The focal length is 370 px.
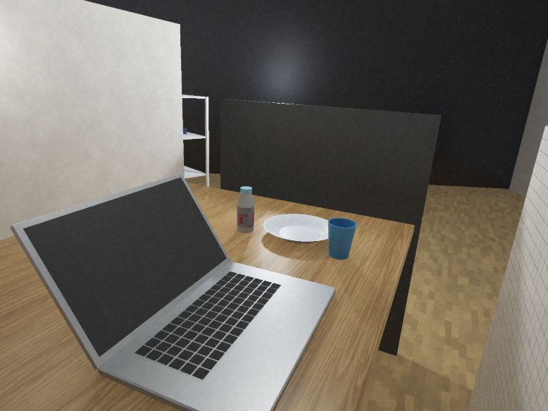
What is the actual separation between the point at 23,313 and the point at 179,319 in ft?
0.85

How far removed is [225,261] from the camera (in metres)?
0.77

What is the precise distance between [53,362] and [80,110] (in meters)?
0.70

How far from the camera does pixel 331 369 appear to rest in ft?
1.69

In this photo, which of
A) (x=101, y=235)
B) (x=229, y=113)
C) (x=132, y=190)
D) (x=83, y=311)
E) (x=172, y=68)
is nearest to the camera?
(x=83, y=311)

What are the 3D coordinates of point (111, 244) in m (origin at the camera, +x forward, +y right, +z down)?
(0.573, -0.252, 0.060)

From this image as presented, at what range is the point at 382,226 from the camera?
1062mm

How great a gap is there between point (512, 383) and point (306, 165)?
983 millimetres

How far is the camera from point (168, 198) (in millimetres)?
714

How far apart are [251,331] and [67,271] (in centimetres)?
27.5

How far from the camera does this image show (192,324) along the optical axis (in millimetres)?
574

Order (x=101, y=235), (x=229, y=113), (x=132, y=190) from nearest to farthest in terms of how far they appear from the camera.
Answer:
(x=101, y=235)
(x=132, y=190)
(x=229, y=113)

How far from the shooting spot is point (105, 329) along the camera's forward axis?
51.0 cm

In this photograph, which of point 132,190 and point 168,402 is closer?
point 168,402

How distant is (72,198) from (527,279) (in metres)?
1.14

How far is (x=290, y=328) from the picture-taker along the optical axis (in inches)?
22.72

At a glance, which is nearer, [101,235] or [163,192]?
[101,235]

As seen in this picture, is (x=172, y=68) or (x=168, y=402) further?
(x=172, y=68)

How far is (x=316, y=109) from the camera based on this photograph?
1424 millimetres

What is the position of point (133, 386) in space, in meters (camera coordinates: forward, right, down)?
(0.461, -0.176, 0.227)

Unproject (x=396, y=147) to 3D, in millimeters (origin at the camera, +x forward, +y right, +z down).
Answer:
(1334, 445, -210)

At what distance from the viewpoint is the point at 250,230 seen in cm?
97.1

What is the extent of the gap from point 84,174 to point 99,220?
53.1cm
